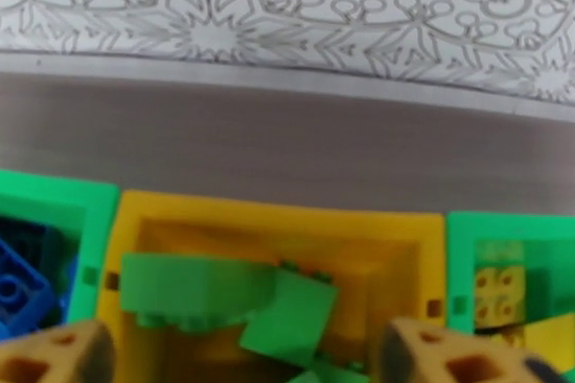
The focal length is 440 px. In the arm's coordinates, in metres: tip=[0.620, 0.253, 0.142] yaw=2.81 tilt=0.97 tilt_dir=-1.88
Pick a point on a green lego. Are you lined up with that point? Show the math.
Green lego: at (285, 333)
Going straight down, the gripper lands at: (267, 343)
Offset right in the picture ~ 0.007 m
Offset up in the picture ~ 0.004 m
Picture right, in the arm's axes = (cos(yaw), sin(yaw)) = (cos(2.81), sin(2.81)) = (-0.946, 0.326)
Picture up, in the arm's axes = (-sin(yaw), cos(yaw)) = (-0.326, -0.946)
Move = offset right * picture right + offset up * picture up = 0.007 * (-0.946, 0.326) + 0.004 * (-0.326, -0.946) = (-0.008, -0.002) m
Target = tip + move = (0.620, 0.253) + (-0.008, -0.002) = (0.612, 0.251) m
Length of the move = sqrt((-0.008)**2 + (-0.002)**2) = 0.008 m
Lined up (within 0.02 m)? 0.008 < 0.02, so yes
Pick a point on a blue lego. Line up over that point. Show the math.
Blue lego: at (0, 293)
Going straight down, the gripper lands at: (267, 343)
Offset right in the picture ~ -0.123 m
Offset up in the picture ~ 0.012 m
Picture right, in the arm's axes = (cos(yaw), sin(yaw)) = (cos(2.81), sin(2.81)) = (-0.946, 0.326)
Picture up, in the arm's axes = (-sin(yaw), cos(yaw)) = (-0.326, -0.946)
Move = offset right * picture right + offset up * picture up = -0.123 * (-0.946, 0.326) + 0.012 * (-0.326, -0.946) = (0.112, -0.051) m
Target = tip + move = (0.620, 0.253) + (0.112, -0.051) = (0.732, 0.202) m
Length of the move = sqrt(0.112**2 + (-0.051)**2) = 0.123 m
Lined up already (within 0.02 m)? 0.123 >= 0.02, so no
